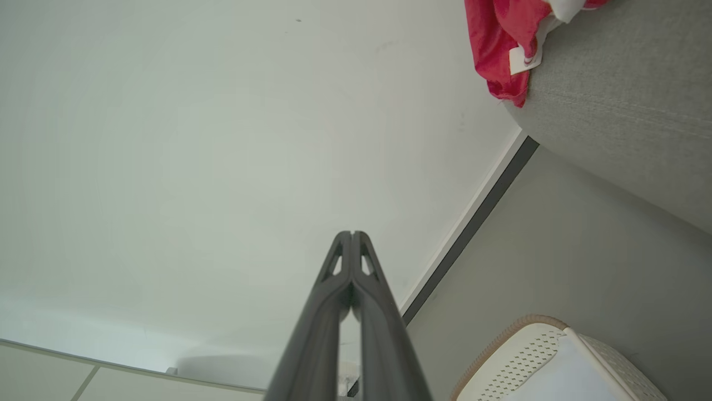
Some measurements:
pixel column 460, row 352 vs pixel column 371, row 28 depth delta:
199 millimetres
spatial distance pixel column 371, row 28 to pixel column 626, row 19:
428 millimetres
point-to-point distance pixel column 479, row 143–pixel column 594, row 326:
420 millimetres
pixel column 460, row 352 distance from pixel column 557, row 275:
319 millimetres
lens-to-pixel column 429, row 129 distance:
602 millimetres
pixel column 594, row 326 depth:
428 millimetres
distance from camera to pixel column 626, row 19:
164 millimetres
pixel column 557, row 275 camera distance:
512 millimetres
